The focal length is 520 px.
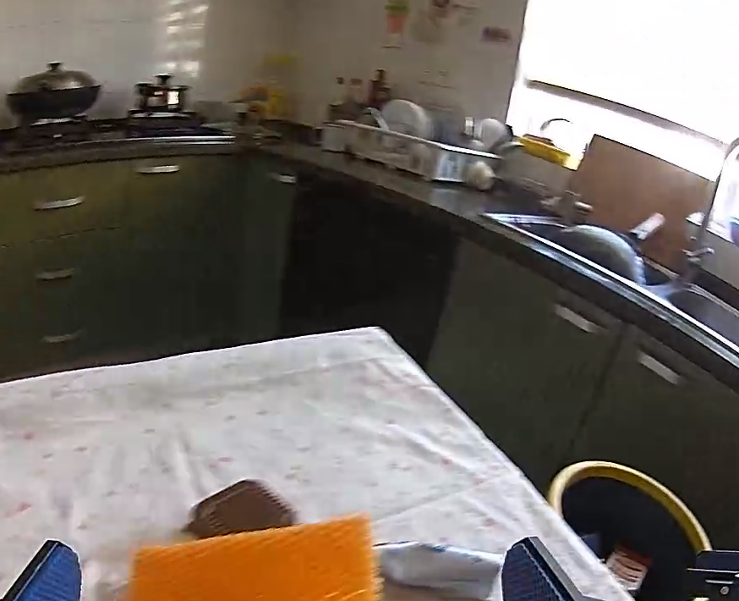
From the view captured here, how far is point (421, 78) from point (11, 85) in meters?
1.441

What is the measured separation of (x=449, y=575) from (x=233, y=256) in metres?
1.578

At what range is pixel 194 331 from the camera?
177.2cm

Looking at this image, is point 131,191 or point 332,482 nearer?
point 332,482

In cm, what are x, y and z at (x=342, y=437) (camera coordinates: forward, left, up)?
(45.5, 2.3, -12.2)

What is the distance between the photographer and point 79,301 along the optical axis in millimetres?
1435

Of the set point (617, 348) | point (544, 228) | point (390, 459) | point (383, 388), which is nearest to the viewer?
point (390, 459)

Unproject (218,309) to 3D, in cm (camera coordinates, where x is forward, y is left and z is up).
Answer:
(180.6, 53.4, -2.4)

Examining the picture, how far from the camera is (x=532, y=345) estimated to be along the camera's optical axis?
3.258 feet

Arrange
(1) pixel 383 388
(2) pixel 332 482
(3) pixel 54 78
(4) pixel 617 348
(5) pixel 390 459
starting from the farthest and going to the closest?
(3) pixel 54 78 > (4) pixel 617 348 > (1) pixel 383 388 > (5) pixel 390 459 > (2) pixel 332 482

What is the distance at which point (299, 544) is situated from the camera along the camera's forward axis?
9.71 inches

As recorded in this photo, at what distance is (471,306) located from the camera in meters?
1.100

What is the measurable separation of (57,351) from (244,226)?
0.753m

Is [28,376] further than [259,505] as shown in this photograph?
Yes

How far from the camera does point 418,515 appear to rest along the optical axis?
38.3 centimetres

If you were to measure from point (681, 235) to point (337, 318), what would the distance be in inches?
38.04

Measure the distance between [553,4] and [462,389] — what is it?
124.9 centimetres

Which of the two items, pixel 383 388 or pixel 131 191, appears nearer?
pixel 383 388

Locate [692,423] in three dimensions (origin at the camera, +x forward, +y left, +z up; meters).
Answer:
(0.750, -0.561, -0.173)

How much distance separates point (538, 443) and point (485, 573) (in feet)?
2.415

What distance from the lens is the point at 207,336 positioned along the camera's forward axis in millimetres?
1817

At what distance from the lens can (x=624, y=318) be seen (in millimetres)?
838

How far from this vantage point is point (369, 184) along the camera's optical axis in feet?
4.180
